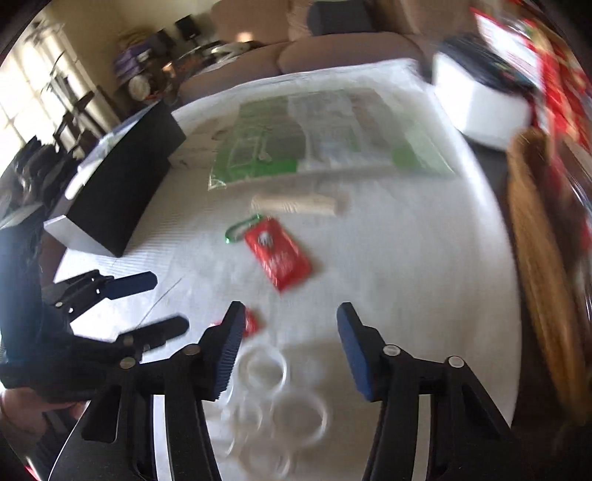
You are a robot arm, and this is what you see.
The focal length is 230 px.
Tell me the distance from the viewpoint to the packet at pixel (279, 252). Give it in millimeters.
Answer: 209mm
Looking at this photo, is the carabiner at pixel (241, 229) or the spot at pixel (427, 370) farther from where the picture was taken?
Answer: the carabiner at pixel (241, 229)
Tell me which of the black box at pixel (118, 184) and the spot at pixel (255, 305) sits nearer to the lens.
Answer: the spot at pixel (255, 305)
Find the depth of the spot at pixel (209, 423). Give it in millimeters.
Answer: 140mm
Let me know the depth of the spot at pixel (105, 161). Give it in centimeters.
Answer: 23.7cm
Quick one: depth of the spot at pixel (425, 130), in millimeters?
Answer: 247mm
